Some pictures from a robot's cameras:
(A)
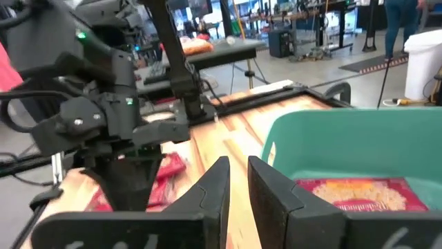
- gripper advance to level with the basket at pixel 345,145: 23.3cm.
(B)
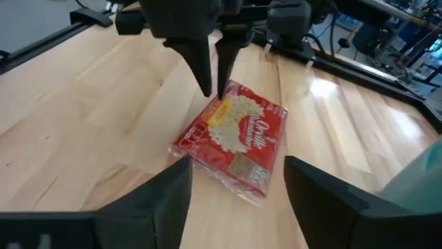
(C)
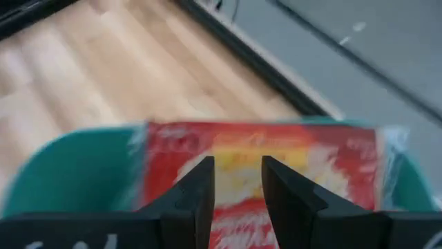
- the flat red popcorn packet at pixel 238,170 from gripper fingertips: 3.1cm.
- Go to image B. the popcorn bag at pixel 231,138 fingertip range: 15.3cm.
